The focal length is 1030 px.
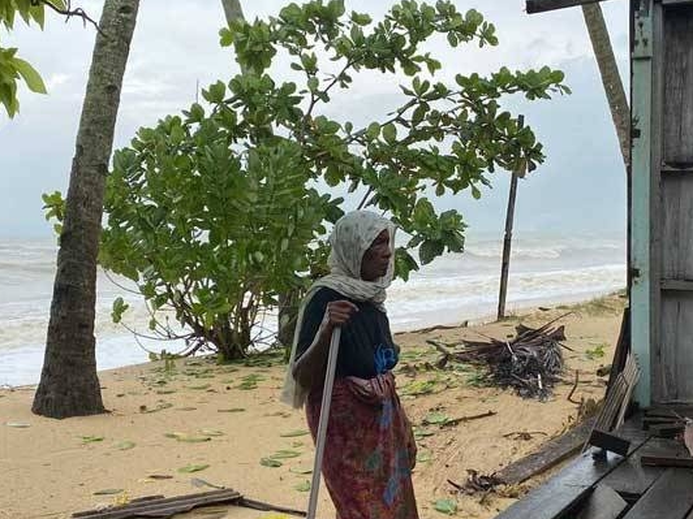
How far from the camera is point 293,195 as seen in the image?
438 inches

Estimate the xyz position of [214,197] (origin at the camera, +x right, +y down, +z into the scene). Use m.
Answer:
(-1.39, -0.67, 11.15)

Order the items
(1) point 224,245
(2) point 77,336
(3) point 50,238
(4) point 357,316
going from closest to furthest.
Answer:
(4) point 357,316
(2) point 77,336
(1) point 224,245
(3) point 50,238

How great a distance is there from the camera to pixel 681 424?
5763 mm

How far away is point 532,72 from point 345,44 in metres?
2.20

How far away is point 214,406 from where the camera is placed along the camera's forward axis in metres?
10.2

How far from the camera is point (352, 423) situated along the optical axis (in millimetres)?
4112

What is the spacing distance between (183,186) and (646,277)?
20.3 ft

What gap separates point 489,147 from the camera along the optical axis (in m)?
12.1

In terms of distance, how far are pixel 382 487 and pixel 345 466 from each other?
0.17m

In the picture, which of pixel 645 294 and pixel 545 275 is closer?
pixel 645 294

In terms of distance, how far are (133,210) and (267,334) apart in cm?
272

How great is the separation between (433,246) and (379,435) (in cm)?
730

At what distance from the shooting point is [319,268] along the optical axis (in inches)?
463

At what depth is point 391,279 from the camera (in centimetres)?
425

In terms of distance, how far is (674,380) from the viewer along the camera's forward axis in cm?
642

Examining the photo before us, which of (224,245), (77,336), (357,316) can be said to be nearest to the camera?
(357,316)

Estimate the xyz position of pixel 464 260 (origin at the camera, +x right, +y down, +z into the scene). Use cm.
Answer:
(501, 6, 4347)

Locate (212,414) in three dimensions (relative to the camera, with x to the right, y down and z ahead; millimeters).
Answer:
(-1227, 1441, 9826)

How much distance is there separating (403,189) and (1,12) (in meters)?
8.43

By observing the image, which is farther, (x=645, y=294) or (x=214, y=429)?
(x=214, y=429)

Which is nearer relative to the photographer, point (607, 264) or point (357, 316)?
point (357, 316)

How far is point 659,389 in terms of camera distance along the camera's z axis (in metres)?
6.43
